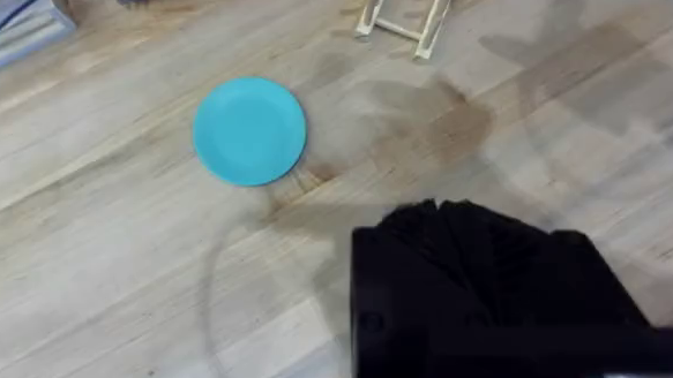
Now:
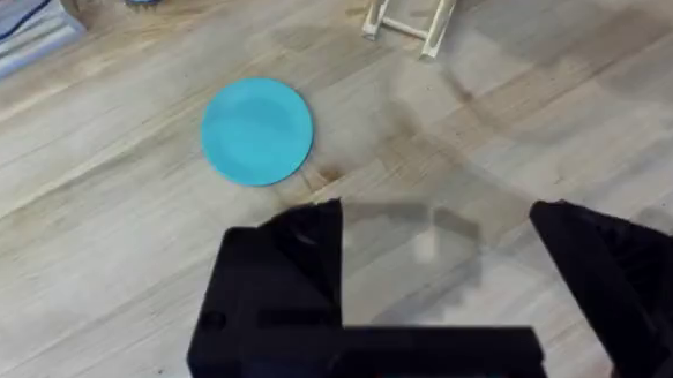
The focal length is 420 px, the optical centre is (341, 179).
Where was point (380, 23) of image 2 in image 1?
[374, 24]
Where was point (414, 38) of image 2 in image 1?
[408, 40]
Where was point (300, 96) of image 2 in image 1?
[294, 96]
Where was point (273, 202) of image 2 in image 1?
[265, 202]
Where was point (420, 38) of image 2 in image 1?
[414, 40]
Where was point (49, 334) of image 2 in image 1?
[37, 336]
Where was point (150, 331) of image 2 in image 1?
[141, 332]
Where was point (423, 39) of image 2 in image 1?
[416, 41]
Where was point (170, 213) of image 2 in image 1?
[161, 213]
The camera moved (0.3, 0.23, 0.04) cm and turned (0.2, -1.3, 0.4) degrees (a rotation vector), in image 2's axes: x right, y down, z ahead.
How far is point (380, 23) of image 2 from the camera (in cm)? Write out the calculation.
Same point in image 1: (374, 24)
Lens distortion: small
Corrected for the turn = (374, 24) rotated by (-0.2, 1.3, -0.4) degrees = (382, 25)
Parallax in x = 382 - 380 = 2 px, too small to triangulate
Depth ≈ 45.8 cm
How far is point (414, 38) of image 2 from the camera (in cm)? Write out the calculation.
Same point in image 1: (408, 40)
Lens distortion: small
Corrected for the turn = (408, 40) rotated by (-0.2, 1.3, -0.4) degrees = (417, 41)
Parallax in x = 417 - 414 = 3 px, too small to triangulate
Depth ≈ 46.3 cm
